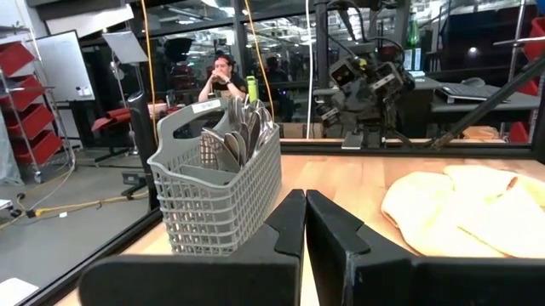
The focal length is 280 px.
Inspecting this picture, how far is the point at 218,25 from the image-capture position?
11.546 ft

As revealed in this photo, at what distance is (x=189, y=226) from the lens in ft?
1.031

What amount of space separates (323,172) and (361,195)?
0.467 ft

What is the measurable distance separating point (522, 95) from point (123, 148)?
14.775 ft

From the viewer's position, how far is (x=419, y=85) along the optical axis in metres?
1.009

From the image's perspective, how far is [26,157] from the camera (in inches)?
136.28

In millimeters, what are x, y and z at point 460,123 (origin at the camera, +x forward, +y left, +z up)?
(688, -467, 80)

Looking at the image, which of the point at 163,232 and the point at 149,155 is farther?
the point at 149,155

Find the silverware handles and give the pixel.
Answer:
(244, 132)

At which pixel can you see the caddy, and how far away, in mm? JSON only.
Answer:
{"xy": [213, 204], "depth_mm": 299}

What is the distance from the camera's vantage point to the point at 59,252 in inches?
77.83

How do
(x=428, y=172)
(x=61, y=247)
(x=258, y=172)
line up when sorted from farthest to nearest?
(x=61, y=247)
(x=428, y=172)
(x=258, y=172)

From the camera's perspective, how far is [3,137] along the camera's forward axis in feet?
10.585

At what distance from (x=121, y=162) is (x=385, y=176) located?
4129 mm

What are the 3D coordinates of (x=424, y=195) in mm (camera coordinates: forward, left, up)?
(470, -256, -68)

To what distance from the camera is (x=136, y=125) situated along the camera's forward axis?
2149 mm

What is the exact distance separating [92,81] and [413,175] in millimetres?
4172

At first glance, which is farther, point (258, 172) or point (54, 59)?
point (54, 59)

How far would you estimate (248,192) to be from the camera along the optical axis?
0.366 meters
